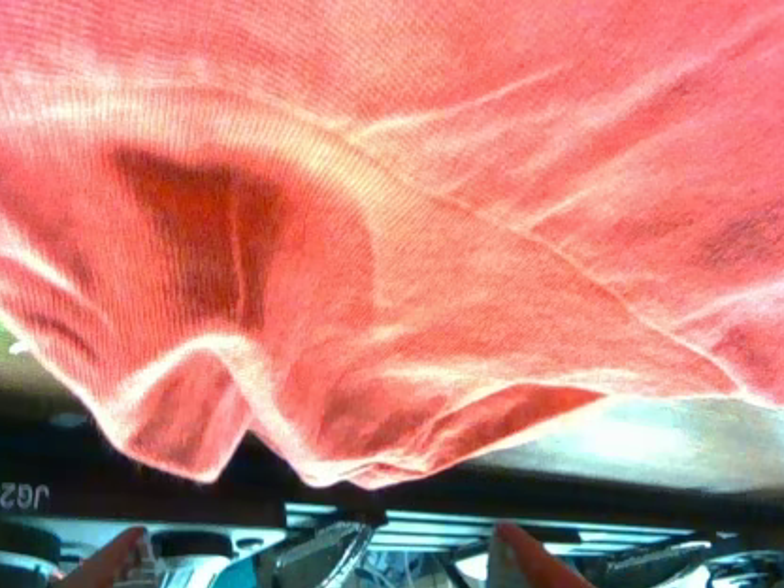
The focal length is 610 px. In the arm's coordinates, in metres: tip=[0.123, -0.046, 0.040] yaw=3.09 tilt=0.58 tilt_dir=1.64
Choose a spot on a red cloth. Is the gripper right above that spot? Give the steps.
Red cloth: at (351, 227)
Where the gripper would land: (302, 322)
Offset right in the image ≈ 0.009 m
Offset up in the image ≈ 0.015 m
Image right, in the arm's axes = (cos(yaw), sin(yaw)) = (cos(3.09), sin(3.09)) = (-0.999, 0.052)
Image up, in the arm's axes = (-sin(yaw), cos(yaw)) = (-0.052, -0.999)
Move = offset right × image right + offset up × image up = 0.009 × (-0.999, 0.052) + 0.015 × (-0.052, -0.999) = (-0.010, -0.015) m
Goal = tip + move = (0.123, -0.046) + (-0.010, -0.015) = (0.113, -0.061) m
Length of the move = √((-0.010)² + (-0.015)²) = 0.018 m
Lined up (within 0.02 m)? 0.018 < 0.02, so yes
